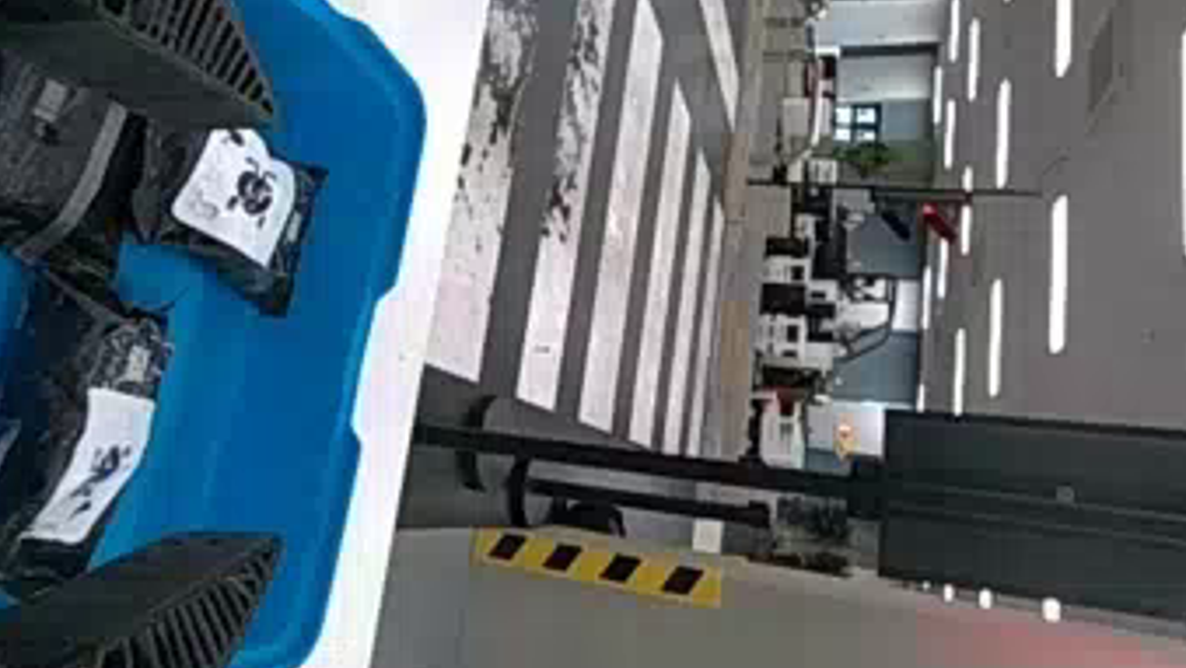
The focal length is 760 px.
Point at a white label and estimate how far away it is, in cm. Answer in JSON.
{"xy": [120, 414], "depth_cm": 29.8}
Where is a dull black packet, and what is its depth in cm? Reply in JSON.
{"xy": [68, 424], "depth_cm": 27.6}
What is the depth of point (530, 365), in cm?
283.7
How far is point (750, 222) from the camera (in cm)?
708.2
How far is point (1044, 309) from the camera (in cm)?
631.0
